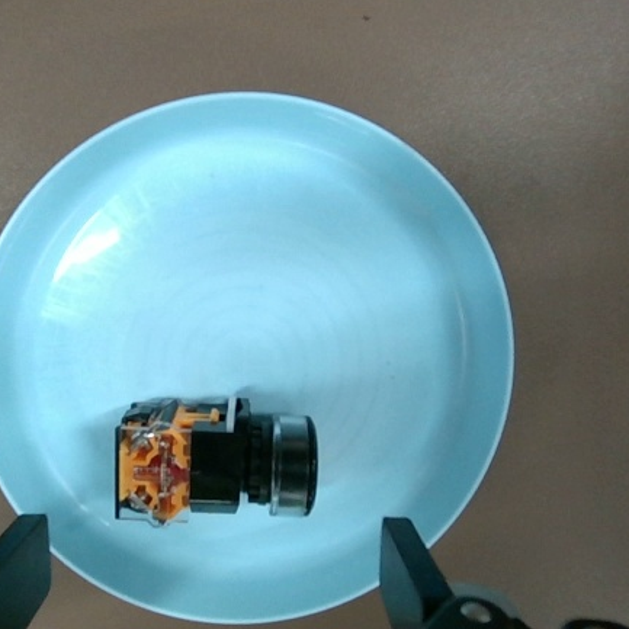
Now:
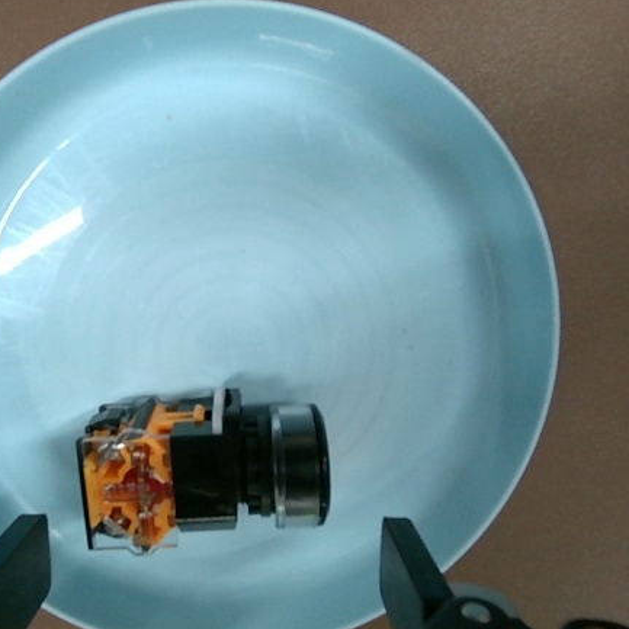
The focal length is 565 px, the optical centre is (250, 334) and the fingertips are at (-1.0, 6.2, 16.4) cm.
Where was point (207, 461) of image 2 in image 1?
[219, 454]
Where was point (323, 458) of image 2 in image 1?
[312, 460]
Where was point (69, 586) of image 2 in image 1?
[93, 551]
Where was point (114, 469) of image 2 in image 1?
[142, 454]
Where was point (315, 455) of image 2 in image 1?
[307, 457]
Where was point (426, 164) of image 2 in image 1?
[414, 230]
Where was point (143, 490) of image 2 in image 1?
[164, 473]
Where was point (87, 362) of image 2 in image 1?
[125, 366]
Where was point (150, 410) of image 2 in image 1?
[174, 409]
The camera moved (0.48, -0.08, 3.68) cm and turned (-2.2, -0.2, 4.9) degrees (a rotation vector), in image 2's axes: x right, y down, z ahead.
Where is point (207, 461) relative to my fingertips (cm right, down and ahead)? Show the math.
Same point in image 1: (219, 454)
Lens distortion: small
With the camera's turn undone = (219, 454) rotated by (2.2, 0.2, -4.9) degrees = (231, 434)
Disparity in y = 434 - 461 = -27 px
Pixels from centre = 434 - 334 = 100 px
Depth = (focal length × move down - pixels from centre × move ahead) / disparity = (565 × (-0.08) - 100 × 3.68) / (-27) = (-45.2 - 368) / (-27) = -413.2 / (-27) = 15.3 cm
Right of the camera = (x - centre x) × depth / focal length = (207 - 250) × 15.3 / 565 = -1.2 cm
Down from the camera = (y - centre y) × depth / focal length = (461 - 334) × 15.3 / 565 = 3.4 cm
From the fingertips = (right, down, depth) - fingertips = (-1.2, 3.4, 15.3) - (-1.0, 6.2, 16.4) = (-0.2, -2.8, -1.1) cm
Is that point where the fingertips would close? no
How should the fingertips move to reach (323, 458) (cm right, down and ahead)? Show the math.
Same point in image 1: (312, 460)
Lens distortion: small
With the camera's turn undone = (312, 460) rotated by (2.2, 0.2, -4.9) degrees = (323, 432)
Disparity in y = 432 - 458 = -26 px
Pixels from centre = 432 - 334 = 98 px
Depth = (focal length × move down - pixels from centre × move ahead) / disparity = (565 × (-0.08) - 98 × 3.68) / (-26) = (-45.2 - 360.64) / (-26) = -405.84 / (-26) = 15.6 cm
Right of the camera = (x - centre x) × depth / focal length = (323 - 250) × 15.6 / 565 = 2.0 cm
Down from the camera = (y - centre y) × depth / focal length = (458 - 334) × 15.6 / 565 = 3.4 cm
From the fingertips = (right, down, depth) - fingertips = (2.0, 3.4, 15.6) - (-1.0, 6.2, 16.4) = (3.0, -2.8, -0.8) cm
Is that point where the fingertips would close? no
